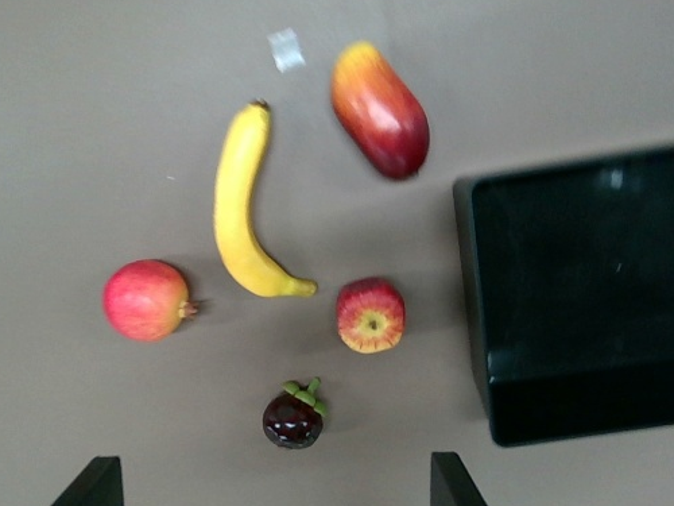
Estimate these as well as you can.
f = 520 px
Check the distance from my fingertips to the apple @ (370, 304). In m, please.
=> 0.314
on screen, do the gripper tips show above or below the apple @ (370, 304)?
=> Below.
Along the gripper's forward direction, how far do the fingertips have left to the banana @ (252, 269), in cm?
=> 33.6
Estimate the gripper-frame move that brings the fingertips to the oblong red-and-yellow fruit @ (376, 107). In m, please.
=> 0.063 to the right, then 0.172 up, then 0.284 forward
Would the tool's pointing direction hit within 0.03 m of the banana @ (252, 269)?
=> No.
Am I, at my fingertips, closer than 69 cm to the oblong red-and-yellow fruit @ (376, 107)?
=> Yes.
